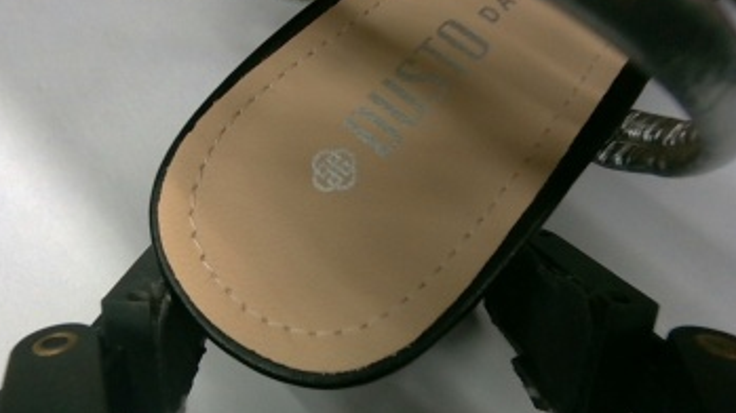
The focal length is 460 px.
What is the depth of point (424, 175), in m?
0.073
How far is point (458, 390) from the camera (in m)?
0.114
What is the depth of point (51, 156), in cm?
13.5
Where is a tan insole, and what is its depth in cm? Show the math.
Location: (363, 165)
Endpoints: (260, 66), (495, 252)
Size in pixels = √((495 - 260)² + (252 - 66)²) = 300 px
Actual size ≈ 5.0 cm
Distance = focal length × actual size / size in pixels = 460 × 5.0 / 300 = 7.7 cm
